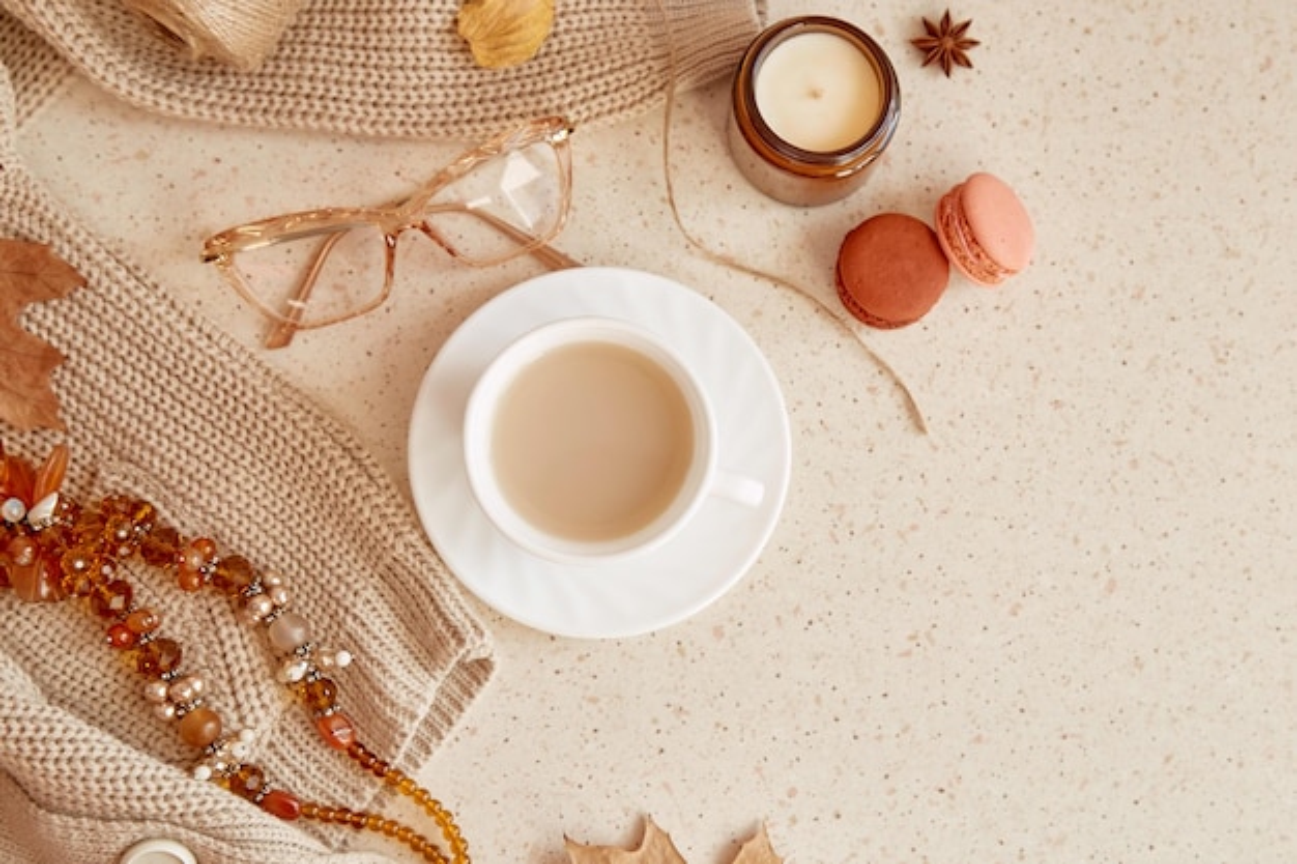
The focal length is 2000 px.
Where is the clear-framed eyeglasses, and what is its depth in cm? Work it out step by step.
Pixel: (365, 241)
Edge pixels: (237, 286), (568, 175)
Size in the image = √((568 − 237)² + (286 − 175)²) = 349 px
Actual size ≈ 13.5 cm
Depth = focal length × actual size / size in the image = 2000 × 13.5 / 349 = 77.4 cm
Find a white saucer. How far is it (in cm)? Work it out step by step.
Pixel: (651, 570)
Edge pixels: (440, 554), (767, 367)
Size in the image = √((767 − 440)² + (554 − 367)²) = 377 px
Actual size ≈ 14.1 cm
Depth = focal length × actual size / size in the image = 2000 × 14.1 / 377 = 74.8 cm
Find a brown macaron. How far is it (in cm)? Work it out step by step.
Pixel: (891, 270)
Edge pixels: (865, 322), (916, 220)
Size in the image = √((916 − 865)² + (322 − 220)²) = 114 px
Actual size ≈ 4.3 cm
Depth = focal length × actual size / size in the image = 2000 × 4.3 / 114 = 75.4 cm
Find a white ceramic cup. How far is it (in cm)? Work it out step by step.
Pixel: (589, 440)
Edge pixels: (469, 405), (763, 492)
Size in the image = √((763 − 469)² + (492 − 405)²) = 307 px
Actual size ≈ 11.1 cm
Depth = focal length × actual size / size in the image = 2000 × 11.1 / 307 = 72.3 cm
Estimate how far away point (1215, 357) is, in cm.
79.4
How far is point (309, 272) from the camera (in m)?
0.77
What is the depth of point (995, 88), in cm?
78.8
